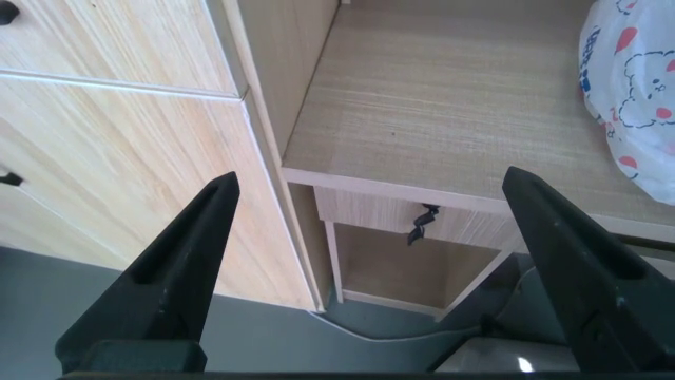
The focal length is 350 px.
The surface at [625, 308] sits 2.9 inches from the camera.
The Euclidean distance from the surface at [625, 308] to the surface at [328, 262] measures 30.5 inches.
The scene depth at the surface at [346, 301] is 39.8 inches.
In the real scene, the surface at [427, 352] and the surface at [361, 182] are separated by 29.4 inches, point to point.
Along the optical axis, the surface at [328, 262] is offset behind the surface at [361, 182] by 17.9 inches.
The depth of the surface at [427, 223] is 17.7 inches.
Given the surface at [427, 352] and the surface at [169, 203], the farther one from the lens is the surface at [427, 352].
The direct distance between the surface at [346, 301] and the surface at [169, 203] works out to 26.2 inches.
